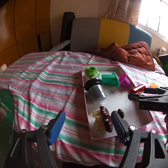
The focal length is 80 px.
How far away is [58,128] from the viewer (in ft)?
0.281

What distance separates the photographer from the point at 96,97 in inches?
8.04

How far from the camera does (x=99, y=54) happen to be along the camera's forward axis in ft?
1.603

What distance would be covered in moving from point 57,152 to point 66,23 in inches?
51.34

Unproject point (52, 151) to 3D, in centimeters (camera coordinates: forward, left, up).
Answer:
(12.9, 7.9, -16.0)

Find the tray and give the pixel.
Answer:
(85, 95)

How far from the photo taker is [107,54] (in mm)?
461

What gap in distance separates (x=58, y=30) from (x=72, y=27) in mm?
414

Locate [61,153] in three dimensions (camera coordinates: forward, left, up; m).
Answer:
(0.131, 0.058, -0.163)

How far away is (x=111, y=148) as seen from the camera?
13.5cm

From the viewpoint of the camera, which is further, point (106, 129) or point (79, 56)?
point (79, 56)

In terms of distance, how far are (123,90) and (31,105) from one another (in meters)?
0.328

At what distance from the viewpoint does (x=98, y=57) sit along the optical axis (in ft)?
1.572

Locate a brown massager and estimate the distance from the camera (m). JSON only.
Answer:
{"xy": [106, 119], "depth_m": 0.135}

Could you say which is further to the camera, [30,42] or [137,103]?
[30,42]

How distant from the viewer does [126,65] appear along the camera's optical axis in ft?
1.434

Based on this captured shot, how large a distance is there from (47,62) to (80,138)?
429 mm

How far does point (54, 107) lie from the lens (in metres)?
0.218

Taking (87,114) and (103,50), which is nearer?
(87,114)
